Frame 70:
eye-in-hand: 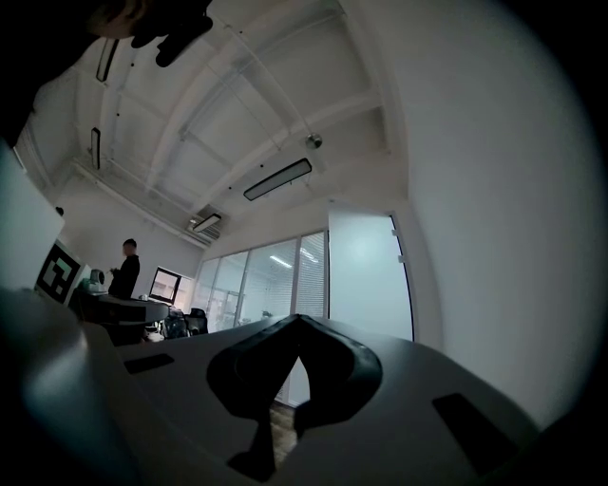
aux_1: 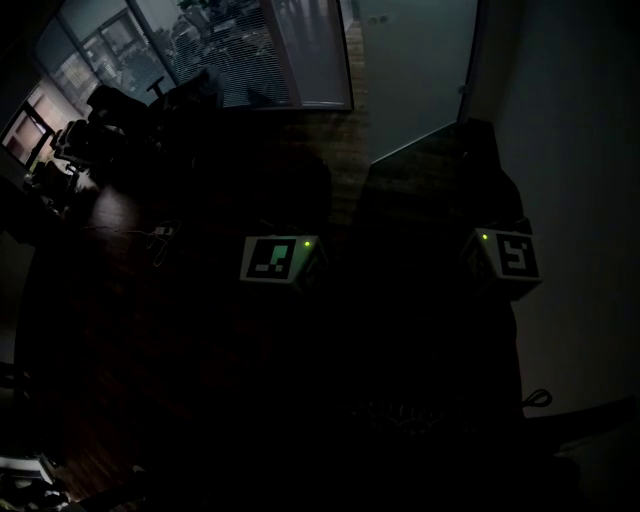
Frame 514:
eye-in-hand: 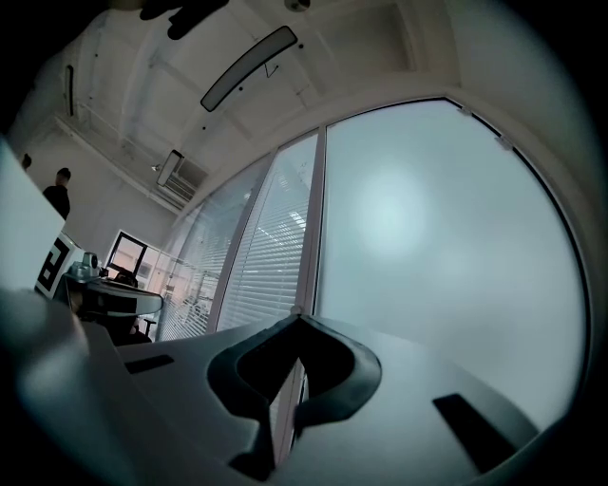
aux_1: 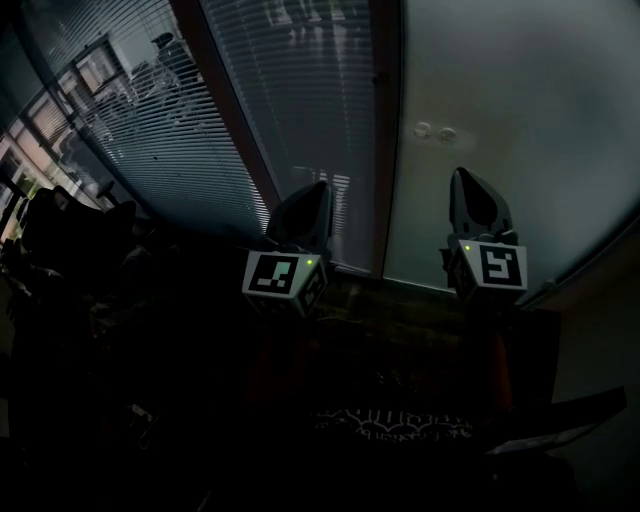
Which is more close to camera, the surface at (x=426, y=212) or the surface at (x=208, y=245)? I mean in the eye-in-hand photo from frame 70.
the surface at (x=426, y=212)
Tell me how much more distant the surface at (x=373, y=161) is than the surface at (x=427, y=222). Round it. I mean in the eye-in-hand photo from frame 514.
0.2 metres
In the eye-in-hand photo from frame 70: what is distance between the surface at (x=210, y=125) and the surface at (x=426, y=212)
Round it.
3.2 metres
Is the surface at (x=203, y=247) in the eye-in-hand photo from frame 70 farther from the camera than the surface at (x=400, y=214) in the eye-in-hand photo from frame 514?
yes
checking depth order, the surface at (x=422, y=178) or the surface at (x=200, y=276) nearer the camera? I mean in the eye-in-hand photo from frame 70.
the surface at (x=422, y=178)
